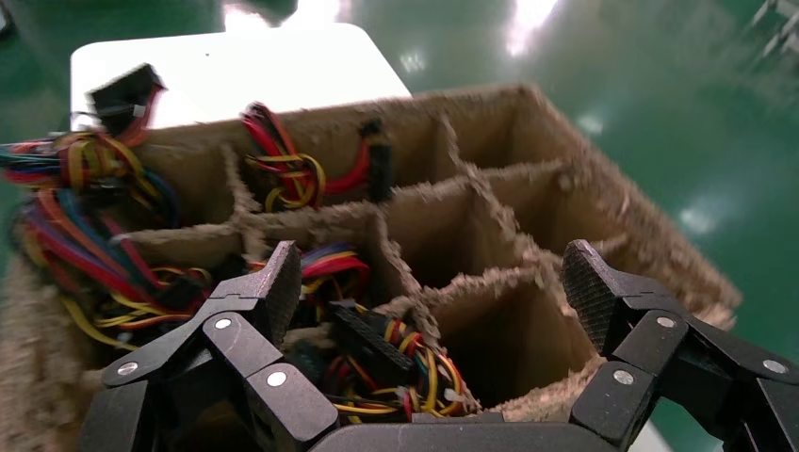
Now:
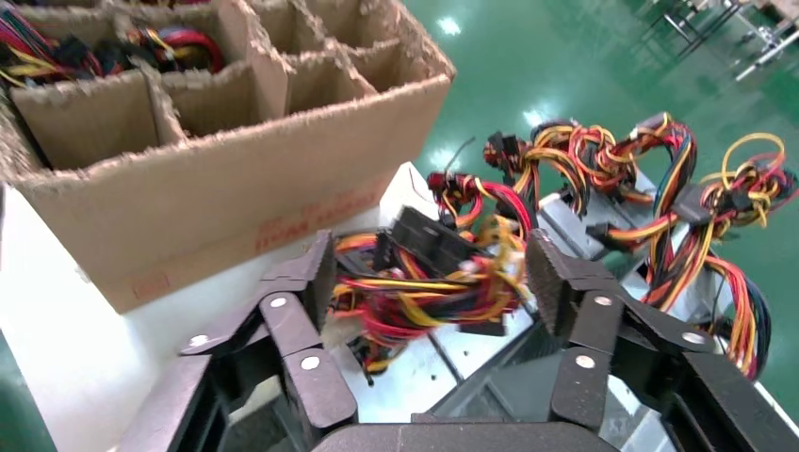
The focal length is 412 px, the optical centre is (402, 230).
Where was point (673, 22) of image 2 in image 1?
out of view
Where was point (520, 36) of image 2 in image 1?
[691, 141]
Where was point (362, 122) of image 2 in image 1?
hidden
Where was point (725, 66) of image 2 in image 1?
out of view
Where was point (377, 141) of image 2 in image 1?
hidden
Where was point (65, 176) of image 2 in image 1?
out of view
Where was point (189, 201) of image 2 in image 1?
out of view
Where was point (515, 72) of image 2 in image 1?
[689, 183]
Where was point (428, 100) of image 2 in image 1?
hidden
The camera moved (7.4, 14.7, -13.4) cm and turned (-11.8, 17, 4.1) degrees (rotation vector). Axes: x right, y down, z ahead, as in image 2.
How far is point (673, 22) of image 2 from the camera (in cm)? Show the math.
Same point in image 1: out of view, so can't triangulate
Depth: about 282.6 cm
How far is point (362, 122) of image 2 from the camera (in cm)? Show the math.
Same point in image 1: hidden, so can't triangulate
Depth: about 40.1 cm
